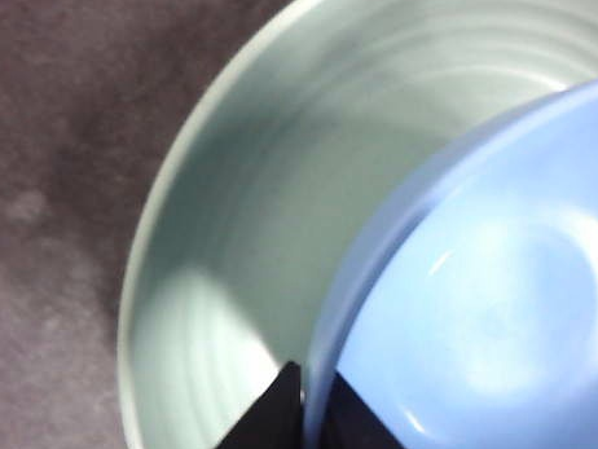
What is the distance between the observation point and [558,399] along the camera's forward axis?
0.17 m

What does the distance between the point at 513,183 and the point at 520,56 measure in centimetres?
4.0

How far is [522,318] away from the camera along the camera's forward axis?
0.17 meters

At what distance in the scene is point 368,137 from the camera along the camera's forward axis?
0.16 m

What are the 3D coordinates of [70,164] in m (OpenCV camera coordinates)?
(-0.057, -0.015, 0.148)

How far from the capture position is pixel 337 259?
0.16m

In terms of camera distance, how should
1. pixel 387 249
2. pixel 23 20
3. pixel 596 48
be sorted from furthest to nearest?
pixel 596 48
pixel 23 20
pixel 387 249

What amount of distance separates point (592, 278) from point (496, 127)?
8.5 centimetres

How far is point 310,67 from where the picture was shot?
5.67 inches

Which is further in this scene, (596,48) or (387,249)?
(596,48)

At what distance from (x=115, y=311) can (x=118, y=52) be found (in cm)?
6.6

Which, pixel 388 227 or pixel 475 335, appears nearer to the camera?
pixel 388 227

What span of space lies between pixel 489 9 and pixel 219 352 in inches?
4.45

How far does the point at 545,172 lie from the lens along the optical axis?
145 mm

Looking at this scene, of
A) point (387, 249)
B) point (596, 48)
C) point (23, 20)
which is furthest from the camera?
point (596, 48)

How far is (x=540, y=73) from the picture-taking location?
0.541ft

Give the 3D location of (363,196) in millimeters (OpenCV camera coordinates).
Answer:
(17, -8, 160)

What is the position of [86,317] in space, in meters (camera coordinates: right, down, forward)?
(-0.055, 0.024, 0.154)

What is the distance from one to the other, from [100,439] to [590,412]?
0.453 feet

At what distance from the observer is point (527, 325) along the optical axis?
0.548ft

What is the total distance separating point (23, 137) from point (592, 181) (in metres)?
0.14

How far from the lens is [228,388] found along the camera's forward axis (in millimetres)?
154

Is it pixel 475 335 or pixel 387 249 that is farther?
pixel 475 335
